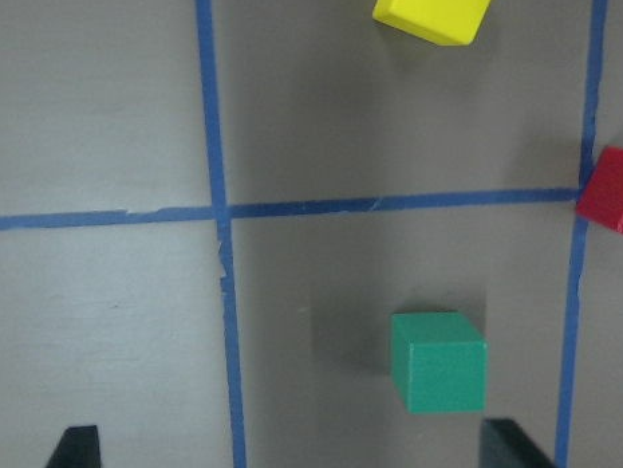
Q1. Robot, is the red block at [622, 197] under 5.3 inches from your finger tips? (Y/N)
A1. N

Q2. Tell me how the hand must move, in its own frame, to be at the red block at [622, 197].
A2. 8.6 inches to the right, 1.7 inches up, 8.8 inches forward

